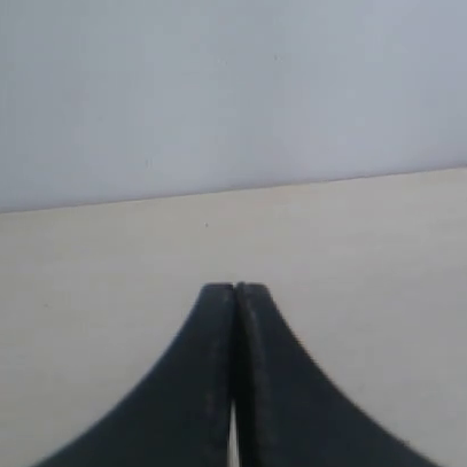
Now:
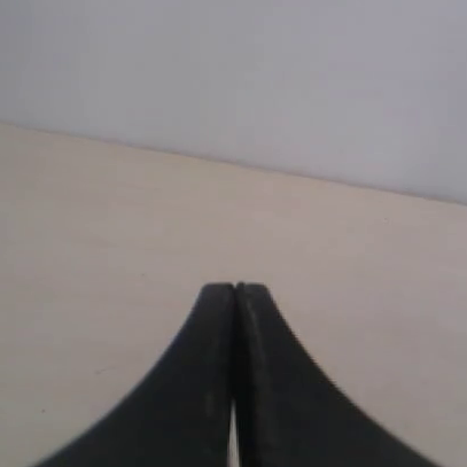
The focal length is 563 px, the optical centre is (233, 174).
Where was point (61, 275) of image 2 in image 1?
out of view
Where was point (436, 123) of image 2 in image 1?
[235, 117]
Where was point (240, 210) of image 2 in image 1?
[43, 269]
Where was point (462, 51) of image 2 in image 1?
[238, 41]
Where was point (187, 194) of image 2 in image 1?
out of view
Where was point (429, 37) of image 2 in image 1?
[201, 34]
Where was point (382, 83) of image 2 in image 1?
[170, 90]
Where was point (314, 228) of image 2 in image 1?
[132, 264]
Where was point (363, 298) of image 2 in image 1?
hidden
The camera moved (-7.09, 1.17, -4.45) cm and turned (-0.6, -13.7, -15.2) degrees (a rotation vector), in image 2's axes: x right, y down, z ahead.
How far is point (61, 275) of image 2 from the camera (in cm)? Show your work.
In image 1: out of view, so can't triangulate
Depth ≈ 44.3 cm
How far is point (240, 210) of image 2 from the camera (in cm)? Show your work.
In image 1: (43, 269)
Lens distortion: small
Without the rotation = (43, 269) rotated by (0.6, 13.7, 15.2) degrees = (167, 225)
Parallax in x = 167 − 240 = -73 px
Pixels from centre = 167 − 233 = -66 px
Depth = (focal length × move right − pixels from centre × move ahead) / parallax = (563 × (-7.09) − (-66) × (-4.45)) / (-73) = (-3991.67 − 293.7) / (-73) = -4285.37 / (-73) = 58.7 cm
